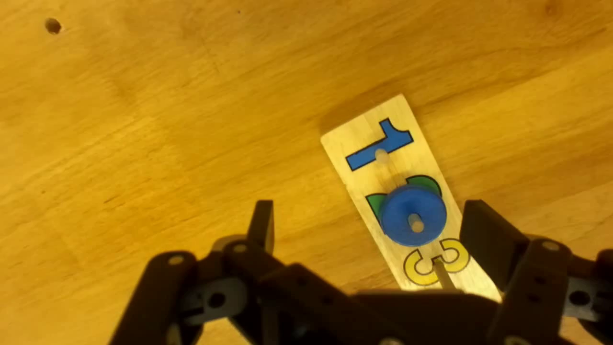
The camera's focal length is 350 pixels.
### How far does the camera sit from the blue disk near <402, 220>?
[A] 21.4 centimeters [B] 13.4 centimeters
[A] 21.4 centimeters

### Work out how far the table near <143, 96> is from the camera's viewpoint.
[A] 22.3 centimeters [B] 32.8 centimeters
[A] 22.3 centimeters

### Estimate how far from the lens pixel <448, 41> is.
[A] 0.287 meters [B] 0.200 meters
[B] 0.200 meters

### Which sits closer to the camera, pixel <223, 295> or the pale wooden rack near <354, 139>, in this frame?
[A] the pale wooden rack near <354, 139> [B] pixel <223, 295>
[B] pixel <223, 295>

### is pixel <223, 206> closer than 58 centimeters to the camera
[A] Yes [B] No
[A] Yes

